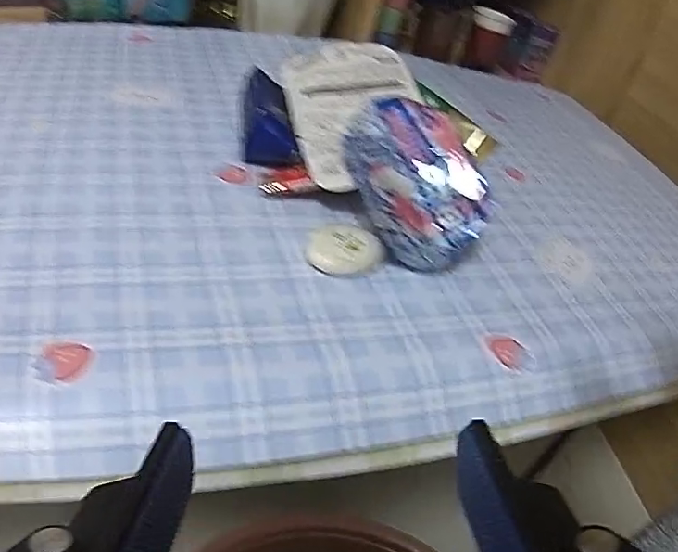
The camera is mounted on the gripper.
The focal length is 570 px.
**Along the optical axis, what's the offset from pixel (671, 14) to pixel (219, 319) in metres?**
About -0.515 metres

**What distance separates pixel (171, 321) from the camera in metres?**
About 0.295 metres

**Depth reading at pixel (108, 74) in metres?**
About 0.512 metres

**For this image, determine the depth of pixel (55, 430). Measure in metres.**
About 0.233 metres

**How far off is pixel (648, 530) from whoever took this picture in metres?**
About 0.349 metres

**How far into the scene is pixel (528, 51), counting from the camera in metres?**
About 0.952 metres

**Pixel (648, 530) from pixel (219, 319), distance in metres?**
About 0.342 metres

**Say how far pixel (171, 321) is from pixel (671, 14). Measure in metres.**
About 0.996 metres

